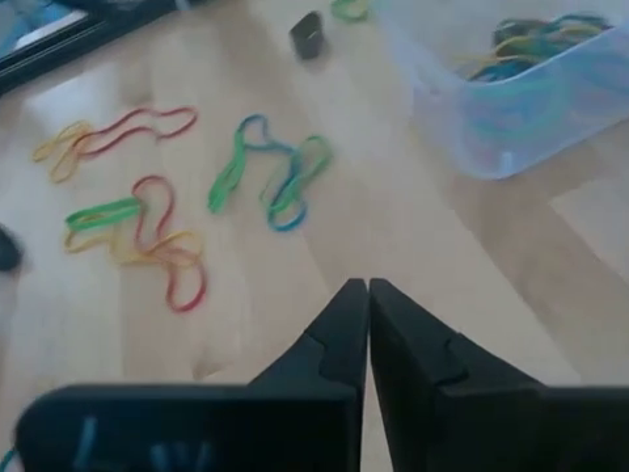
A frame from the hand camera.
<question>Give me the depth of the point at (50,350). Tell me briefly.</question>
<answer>Seen from the camera, the point at (50,350) lies at a depth of 30.1 cm.</answer>
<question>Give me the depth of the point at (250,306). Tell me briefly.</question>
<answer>Seen from the camera, the point at (250,306) lies at a depth of 27.1 cm.</answer>
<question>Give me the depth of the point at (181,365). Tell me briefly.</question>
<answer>Seen from the camera, the point at (181,365) lies at a depth of 26.2 cm.</answer>
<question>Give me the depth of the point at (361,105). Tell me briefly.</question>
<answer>Seen from the camera, the point at (361,105) lies at a depth of 35.4 cm.</answer>
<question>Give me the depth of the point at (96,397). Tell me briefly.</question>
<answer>Seen from the camera, the point at (96,397) lies at a depth of 3.4 cm.</answer>
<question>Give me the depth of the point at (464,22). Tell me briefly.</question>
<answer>Seen from the camera, the point at (464,22) lies at a depth of 37.9 cm.</answer>
